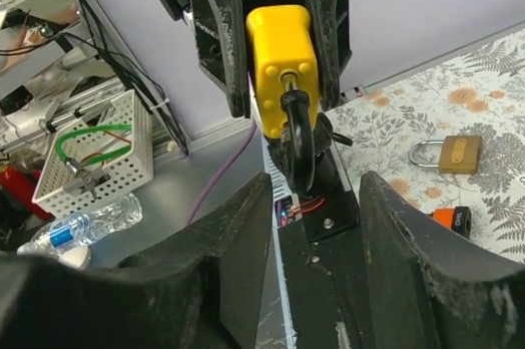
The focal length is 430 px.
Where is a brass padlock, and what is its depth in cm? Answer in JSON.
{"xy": [461, 146], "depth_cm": 60.3}
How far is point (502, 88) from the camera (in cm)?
69.7
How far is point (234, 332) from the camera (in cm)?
8.0
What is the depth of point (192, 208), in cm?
73.9
